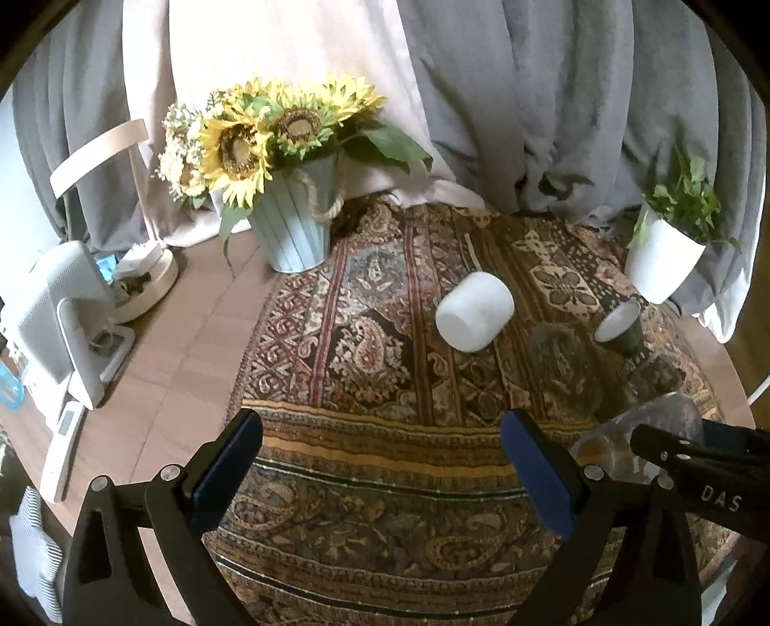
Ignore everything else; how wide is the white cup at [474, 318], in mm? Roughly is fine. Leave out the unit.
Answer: 85
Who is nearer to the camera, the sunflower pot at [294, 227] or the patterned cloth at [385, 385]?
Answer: patterned cloth
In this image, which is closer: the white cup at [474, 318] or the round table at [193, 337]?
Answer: white cup
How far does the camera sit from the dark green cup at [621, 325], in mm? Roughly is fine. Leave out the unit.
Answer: 269
